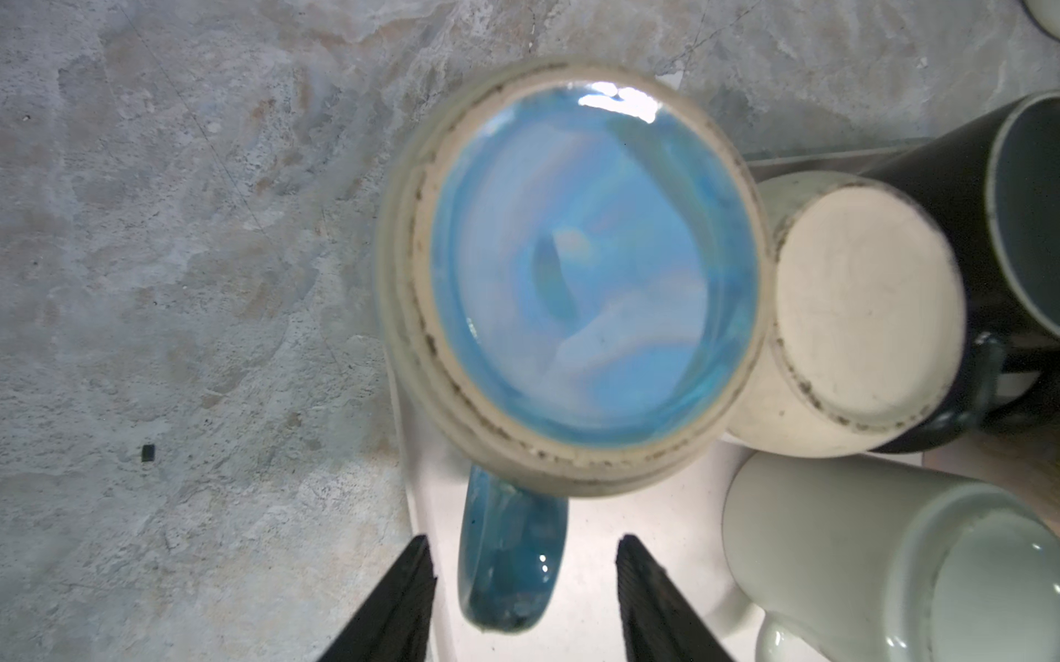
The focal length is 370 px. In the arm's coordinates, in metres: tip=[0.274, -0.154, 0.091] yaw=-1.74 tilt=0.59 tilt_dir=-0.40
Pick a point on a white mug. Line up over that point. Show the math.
White mug: pixel (856, 368)
Going straight down, the gripper lands at: (519, 556)
Gap right in the picture ~ 0.095 m
Gap up in the picture ~ 0.045 m
Picture right, in the arm's axes = (cos(yaw), sin(yaw)) = (cos(-1.74), sin(-1.74)) = (-0.168, -0.986)
Picture up, in the arm's axes = (-sin(yaw), cos(yaw)) = (0.986, -0.168)
Move = gap right * picture right + gap up * picture up = 0.095 * (-0.168, -0.986) + 0.045 * (0.986, -0.168) = (0.028, -0.101) m
Target = tip + move = (0.274, -0.154) + (0.028, -0.101) = (0.302, -0.255) m
Length of the move = sqrt(0.028**2 + (-0.101)**2) = 0.105 m
Lined up before the move (within 0.02 m)? 0.105 >= 0.02, so no
